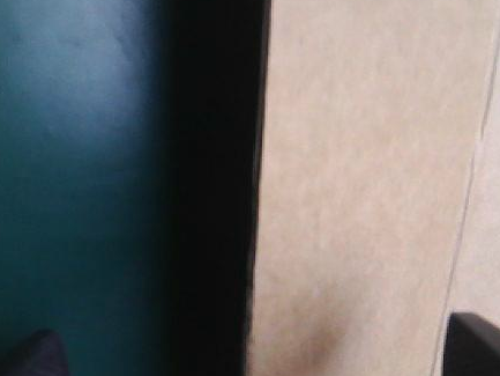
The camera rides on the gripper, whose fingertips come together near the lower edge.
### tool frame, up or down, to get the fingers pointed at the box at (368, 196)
Up.

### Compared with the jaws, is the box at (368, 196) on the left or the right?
Right.

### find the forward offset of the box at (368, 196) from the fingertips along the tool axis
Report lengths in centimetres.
1.6 centimetres.

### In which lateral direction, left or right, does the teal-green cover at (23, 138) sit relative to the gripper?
Left.

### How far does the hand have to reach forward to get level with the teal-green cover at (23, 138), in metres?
0.017 metres.

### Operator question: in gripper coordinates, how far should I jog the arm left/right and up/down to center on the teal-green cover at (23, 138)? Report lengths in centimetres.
Left: 4.8 centimetres / up: 4.4 centimetres.

